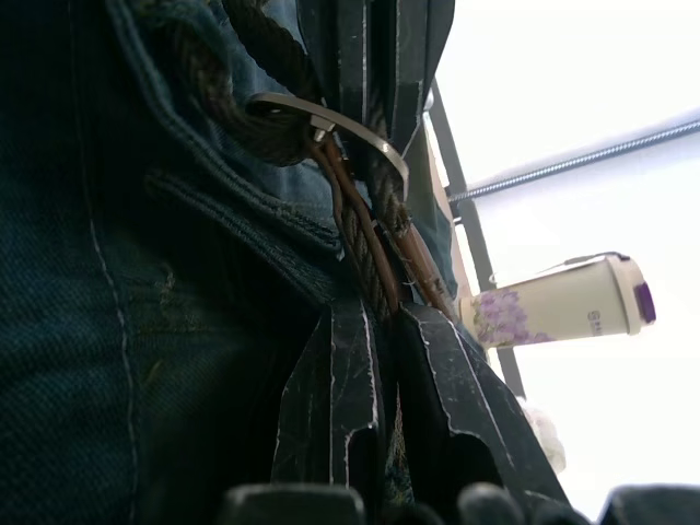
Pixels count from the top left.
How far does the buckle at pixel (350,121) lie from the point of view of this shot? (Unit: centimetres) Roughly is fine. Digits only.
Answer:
9
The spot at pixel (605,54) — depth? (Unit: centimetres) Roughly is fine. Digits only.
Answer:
71
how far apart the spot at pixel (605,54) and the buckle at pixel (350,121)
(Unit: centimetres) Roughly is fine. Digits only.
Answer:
82
